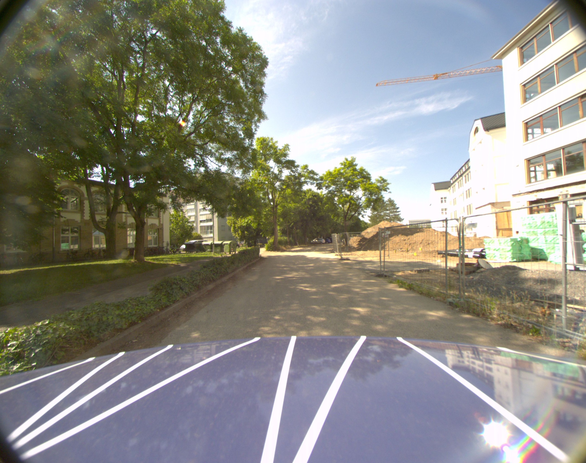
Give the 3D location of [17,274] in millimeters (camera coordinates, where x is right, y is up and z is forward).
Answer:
(-14137, -2099, 10531)

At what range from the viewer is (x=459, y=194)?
192 ft

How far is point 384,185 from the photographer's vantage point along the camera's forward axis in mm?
24171

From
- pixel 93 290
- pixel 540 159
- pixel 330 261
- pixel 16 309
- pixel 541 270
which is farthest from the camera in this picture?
pixel 540 159

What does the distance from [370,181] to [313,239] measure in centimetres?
3420

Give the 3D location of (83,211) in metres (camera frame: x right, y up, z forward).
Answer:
(-20.00, 2.11, 19.54)

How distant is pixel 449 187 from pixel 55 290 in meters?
86.6

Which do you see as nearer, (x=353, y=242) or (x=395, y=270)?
(x=395, y=270)

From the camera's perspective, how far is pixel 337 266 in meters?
12.6

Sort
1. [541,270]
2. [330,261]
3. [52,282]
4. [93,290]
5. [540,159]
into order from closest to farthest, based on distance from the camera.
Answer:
1. [93,290]
2. [52,282]
3. [541,270]
4. [330,261]
5. [540,159]

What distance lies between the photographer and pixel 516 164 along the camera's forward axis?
836 inches

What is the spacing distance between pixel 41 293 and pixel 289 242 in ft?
89.2

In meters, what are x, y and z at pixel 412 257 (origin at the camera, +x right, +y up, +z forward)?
(8.99, -1.82, 15.70)

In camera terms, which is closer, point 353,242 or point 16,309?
point 16,309

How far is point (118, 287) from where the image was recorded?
7.25 metres

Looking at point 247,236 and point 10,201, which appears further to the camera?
point 247,236

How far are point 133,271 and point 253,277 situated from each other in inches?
251

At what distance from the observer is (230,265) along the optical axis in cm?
894

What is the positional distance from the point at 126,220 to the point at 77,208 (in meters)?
5.24

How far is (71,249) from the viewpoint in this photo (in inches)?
743

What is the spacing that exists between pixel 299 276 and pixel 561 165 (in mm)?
25592

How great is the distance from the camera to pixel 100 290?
685cm

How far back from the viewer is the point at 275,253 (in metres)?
23.8
